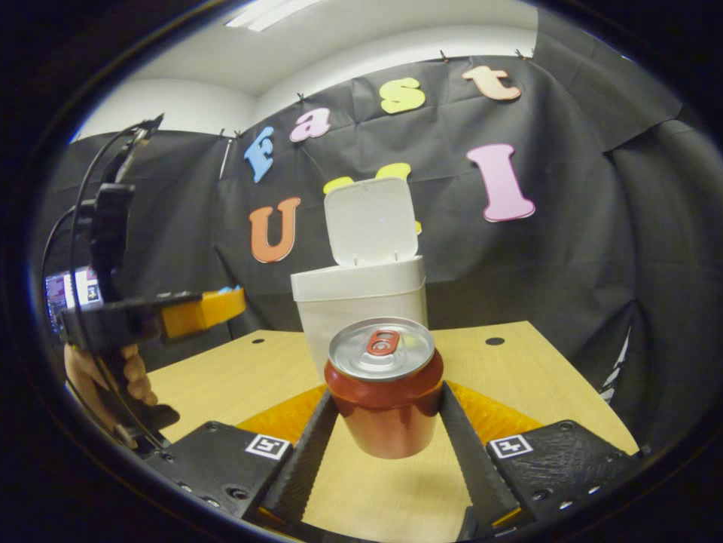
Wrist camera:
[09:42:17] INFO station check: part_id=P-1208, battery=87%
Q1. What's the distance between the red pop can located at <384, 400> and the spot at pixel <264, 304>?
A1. 1098 mm

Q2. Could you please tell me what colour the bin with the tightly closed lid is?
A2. It's white, but its lid is open.

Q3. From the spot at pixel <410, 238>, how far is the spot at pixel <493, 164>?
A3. 459 mm

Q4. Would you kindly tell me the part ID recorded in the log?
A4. The part ID recorded in the log is P-1208.

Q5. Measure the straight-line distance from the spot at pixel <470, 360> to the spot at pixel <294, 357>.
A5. 522 mm

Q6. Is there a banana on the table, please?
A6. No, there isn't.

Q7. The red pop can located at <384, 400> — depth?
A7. 96 mm

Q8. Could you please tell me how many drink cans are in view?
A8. There is one drink can in view.

